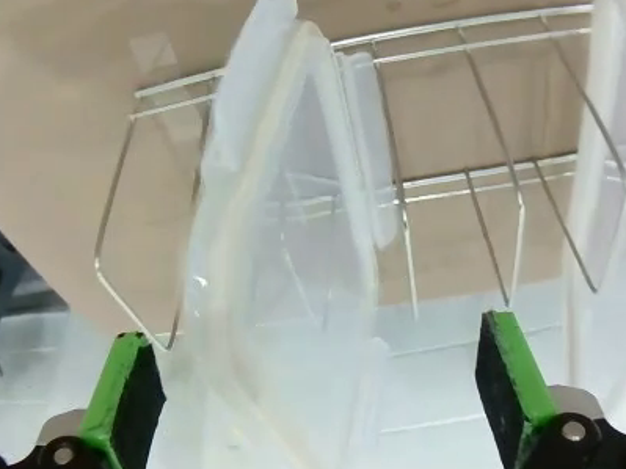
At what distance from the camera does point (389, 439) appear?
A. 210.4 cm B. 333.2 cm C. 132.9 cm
C
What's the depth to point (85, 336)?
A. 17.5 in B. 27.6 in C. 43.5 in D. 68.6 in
D
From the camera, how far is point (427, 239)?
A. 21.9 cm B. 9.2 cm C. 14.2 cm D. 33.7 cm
D
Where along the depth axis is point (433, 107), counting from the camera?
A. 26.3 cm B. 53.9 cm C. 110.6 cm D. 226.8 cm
A
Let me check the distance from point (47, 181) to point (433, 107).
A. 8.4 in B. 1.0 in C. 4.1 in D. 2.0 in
A
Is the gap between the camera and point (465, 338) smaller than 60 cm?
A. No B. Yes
A
